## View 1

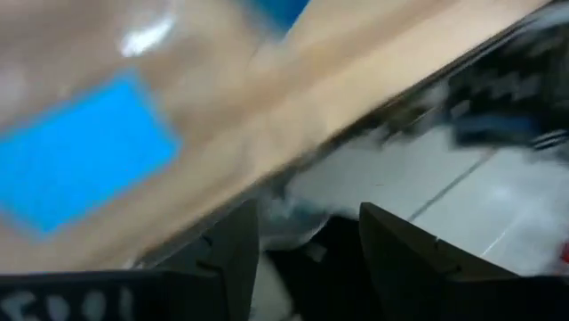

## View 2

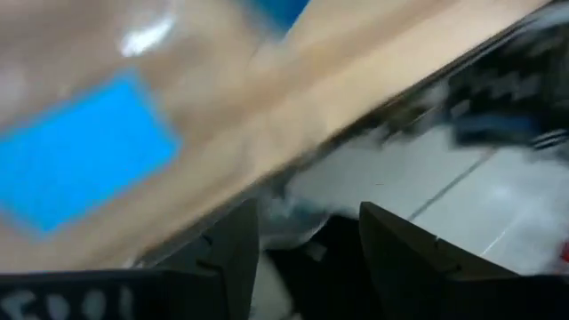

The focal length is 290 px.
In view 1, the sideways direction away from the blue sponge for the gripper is right.
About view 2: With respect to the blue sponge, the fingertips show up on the right side of the frame.
